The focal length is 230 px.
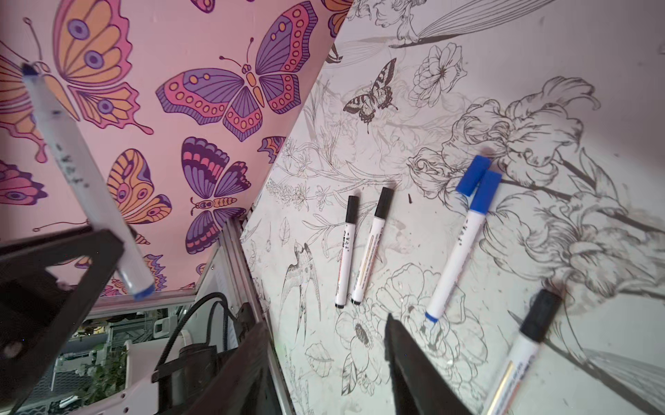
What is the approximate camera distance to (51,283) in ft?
0.42

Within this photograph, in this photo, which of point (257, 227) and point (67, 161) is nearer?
point (67, 161)

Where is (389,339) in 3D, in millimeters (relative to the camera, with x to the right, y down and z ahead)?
(25, 51, 91)

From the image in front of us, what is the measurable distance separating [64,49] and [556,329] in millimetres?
588

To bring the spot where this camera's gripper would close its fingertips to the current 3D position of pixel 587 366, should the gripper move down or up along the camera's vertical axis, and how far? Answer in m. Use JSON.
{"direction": "down", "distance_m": 0.053}

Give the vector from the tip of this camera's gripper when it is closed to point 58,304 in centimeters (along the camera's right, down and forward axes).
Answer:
(-14.5, 0.2, 3.3)

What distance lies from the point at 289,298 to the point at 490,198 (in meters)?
0.32

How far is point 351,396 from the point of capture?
11.24 inches

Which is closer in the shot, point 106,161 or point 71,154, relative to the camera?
point 71,154

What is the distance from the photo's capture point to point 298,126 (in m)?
0.43

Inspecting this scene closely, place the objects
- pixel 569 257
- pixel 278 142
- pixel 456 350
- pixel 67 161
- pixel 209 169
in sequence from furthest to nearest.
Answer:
pixel 278 142
pixel 209 169
pixel 456 350
pixel 569 257
pixel 67 161

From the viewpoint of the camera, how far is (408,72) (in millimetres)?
278

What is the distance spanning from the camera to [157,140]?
1.367 feet

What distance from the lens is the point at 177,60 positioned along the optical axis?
1.184ft

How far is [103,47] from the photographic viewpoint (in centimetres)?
31.7

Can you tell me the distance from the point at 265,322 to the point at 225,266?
20.5 cm

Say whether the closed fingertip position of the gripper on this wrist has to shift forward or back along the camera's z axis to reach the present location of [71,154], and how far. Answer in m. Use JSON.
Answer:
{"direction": "forward", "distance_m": 0.022}

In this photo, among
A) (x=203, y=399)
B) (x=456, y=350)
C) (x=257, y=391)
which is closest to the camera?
(x=203, y=399)

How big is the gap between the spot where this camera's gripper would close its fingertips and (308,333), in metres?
0.29

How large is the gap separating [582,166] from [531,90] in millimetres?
69

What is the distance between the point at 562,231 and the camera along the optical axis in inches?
6.77

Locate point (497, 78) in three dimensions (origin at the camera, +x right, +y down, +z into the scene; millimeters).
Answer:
(155, -105, 212)

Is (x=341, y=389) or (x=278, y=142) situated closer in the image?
(x=341, y=389)

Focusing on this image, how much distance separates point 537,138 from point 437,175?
0.08 meters

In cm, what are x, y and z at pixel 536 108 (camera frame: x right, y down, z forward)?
(17.1, -7.1, 19.0)

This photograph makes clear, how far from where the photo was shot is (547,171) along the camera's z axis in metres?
0.18

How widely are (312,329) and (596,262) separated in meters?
0.31
